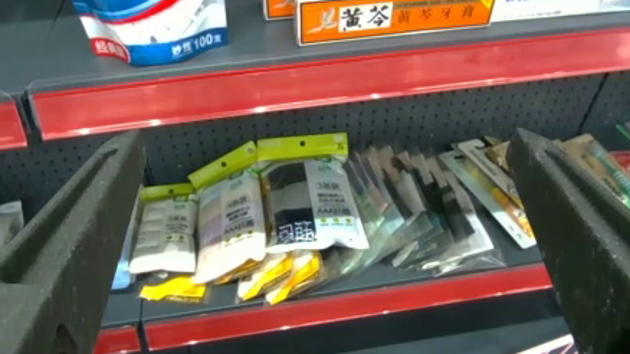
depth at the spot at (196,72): 40 cm
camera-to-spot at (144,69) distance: 39 cm
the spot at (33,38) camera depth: 44 cm
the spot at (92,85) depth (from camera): 38 cm
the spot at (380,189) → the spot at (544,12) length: 39 cm
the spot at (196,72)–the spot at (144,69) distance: 4 cm
